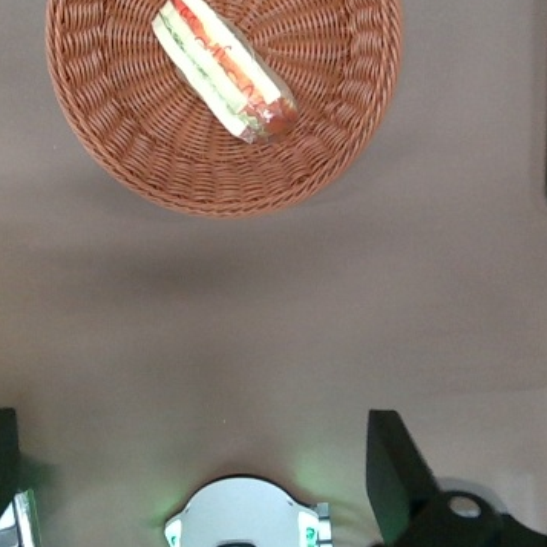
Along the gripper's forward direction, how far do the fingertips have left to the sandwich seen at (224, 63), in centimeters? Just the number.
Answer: 31.4
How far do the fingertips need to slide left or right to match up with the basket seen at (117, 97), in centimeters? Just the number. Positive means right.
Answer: -10.0
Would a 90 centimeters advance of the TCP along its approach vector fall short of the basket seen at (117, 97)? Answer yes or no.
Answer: No
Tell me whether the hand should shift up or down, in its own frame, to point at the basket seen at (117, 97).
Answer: up
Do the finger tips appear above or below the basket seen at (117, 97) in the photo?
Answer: Below
